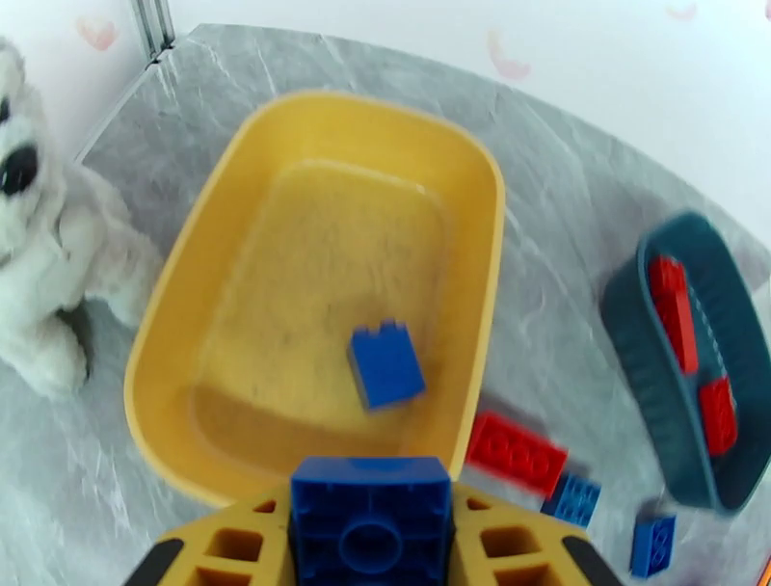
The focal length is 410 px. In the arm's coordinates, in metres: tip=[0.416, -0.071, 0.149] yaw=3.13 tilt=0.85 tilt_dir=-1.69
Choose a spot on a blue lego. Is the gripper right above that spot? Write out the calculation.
Blue lego: at (371, 511)
Spot straight below the gripper: (383, 500)
Error right in the picture: about -0.006 m
Error up in the picture: about 0.002 m
Picture right, in the arm's axes = (cos(yaw), sin(yaw)) = (cos(3.13), sin(3.13)) = (-1.000, 0.012)
Picture up, in the arm's axes = (-sin(yaw), cos(yaw)) = (-0.012, -1.000)
Move = error right * picture right + error up * picture up = -0.006 * (-1.000, 0.012) + 0.002 * (-0.012, -1.000) = (0.006, -0.002) m
New position = tip + move = (0.416, -0.071) + (0.006, -0.002) = (0.422, -0.073) m
Distance to move = sqrt(0.006^2 + (-0.002)^2) = 0.006 m
Lined up (within 0.02 m)? 0.006 < 0.02, so yes
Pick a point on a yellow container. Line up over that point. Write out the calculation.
Yellow container: at (318, 106)
Spot straight below the gripper: (383, 500)
Error right in the picture: about -0.027 m
Error up in the picture: about 0.219 m
Picture right, in the arm's axes = (cos(yaw), sin(yaw)) = (cos(3.13), sin(3.13)) = (-1.000, 0.012)
Picture up, in the arm's axes = (-sin(yaw), cos(yaw)) = (-0.012, -1.000)
Move = error right * picture right + error up * picture up = -0.027 * (-1.000, 0.012) + 0.219 * (-0.012, -1.000) = (0.024, -0.219) m
New position = tip + move = (0.416, -0.071) + (0.024, -0.219) = (0.440, -0.290) m
Distance to move = sqrt(0.024^2 + (-0.219)^2) = 0.220 m
Already lined up (within 0.02 m)? 0.220 >= 0.02, so no
